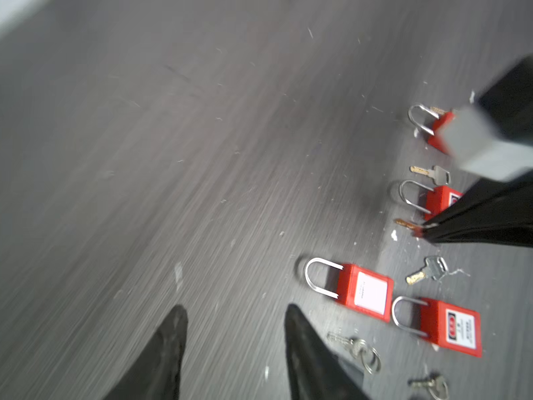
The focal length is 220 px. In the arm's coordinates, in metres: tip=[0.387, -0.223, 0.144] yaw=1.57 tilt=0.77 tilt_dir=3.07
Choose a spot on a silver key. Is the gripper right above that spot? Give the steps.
Silver key: pixel (435, 270)
Where the gripper would land: (222, 288)
Error right in the image ~ 0.237 m
Error up in the image ~ 0.014 m
Image right, in the arm's axes = (cos(yaw), sin(yaw)) = (cos(1.57), sin(1.57)) = (0.001, 1.000)
Image up, in the arm's axes = (-sin(yaw), cos(yaw)) = (-1.000, 0.001)
Move = error right * image right + error up * image up = 0.237 * (0.001, 1.000) + 0.014 * (-1.000, 0.001) = (-0.014, 0.237) m
New position = tip + move = (0.387, -0.223) + (-0.014, 0.237) = (0.373, 0.014) m
Length of the move = sqrt((-0.014)**2 + 0.237**2) = 0.237 m
Lined up (within 0.02 m)? 0.237 >= 0.02, so no
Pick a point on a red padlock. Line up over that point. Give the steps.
Red padlock: pixel (444, 196)
Where the gripper would land: (222, 288)
Error right in the image ~ 0.249 m
Error up in the image ~ 0.088 m
Image right, in the arm's axes = (cos(yaw), sin(yaw)) = (cos(1.57), sin(1.57)) = (0.001, 1.000)
Image up, in the arm's axes = (-sin(yaw), cos(yaw)) = (-1.000, 0.001)
Move = error right * image right + error up * image up = 0.249 * (0.001, 1.000) + 0.088 * (-1.000, 0.001) = (-0.088, 0.249) m
New position = tip + move = (0.387, -0.223) + (-0.088, 0.249) = (0.299, 0.026) m
Length of the move = sqrt((-0.088)**2 + 0.249**2) = 0.264 m
Lined up to begin with (within 0.02 m)? 0.264 >= 0.02, so no
